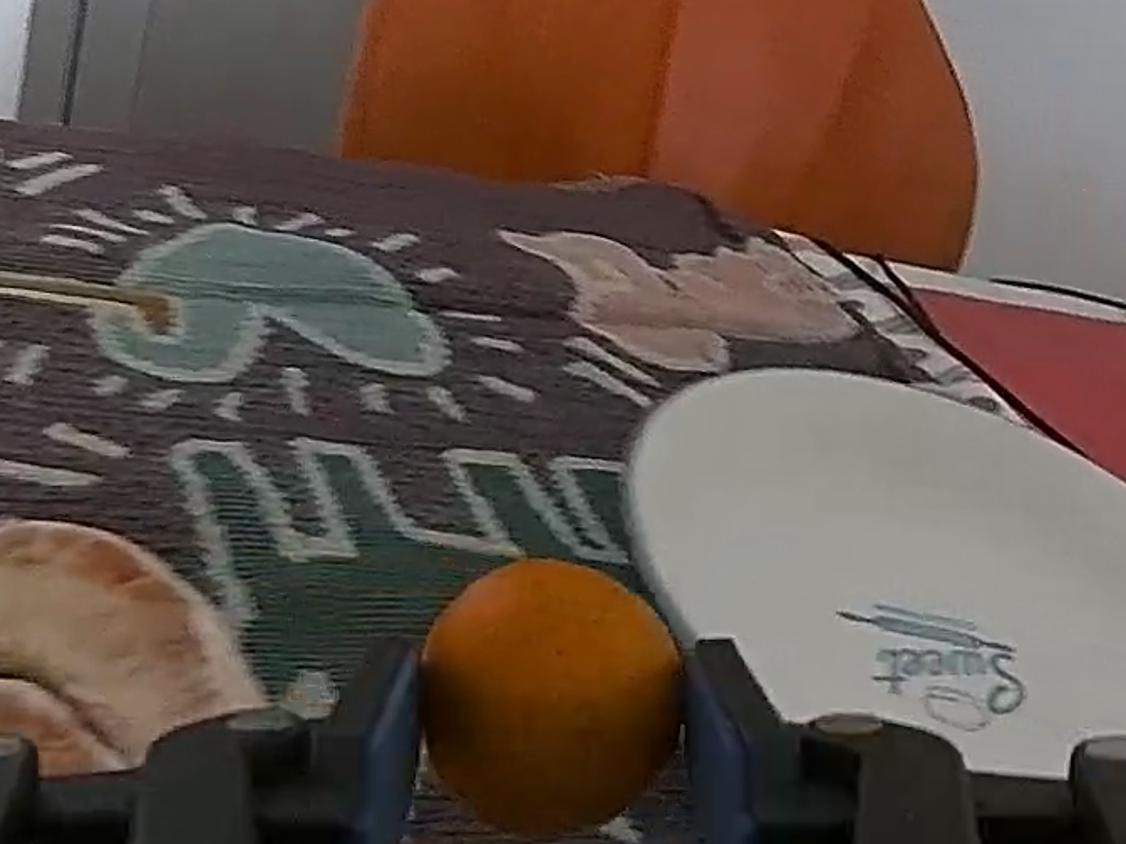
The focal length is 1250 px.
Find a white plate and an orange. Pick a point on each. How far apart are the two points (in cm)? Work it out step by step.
White plate: pixel (895, 550), depth ~ 36.3 cm
Orange: pixel (552, 670), depth ~ 13.5 cm
Offset in the image plane ~ 10.3 cm
Depth offset = 36.3 - 13.5 = 22.8 cm
Straight-line distance = sqrt(offset in the image plane**2 + depth offset**2) = sqrt(10.3**2 + 22.8**2) = 25.0 cm
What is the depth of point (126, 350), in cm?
35.6
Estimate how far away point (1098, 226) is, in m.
1.08
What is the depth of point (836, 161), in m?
0.88
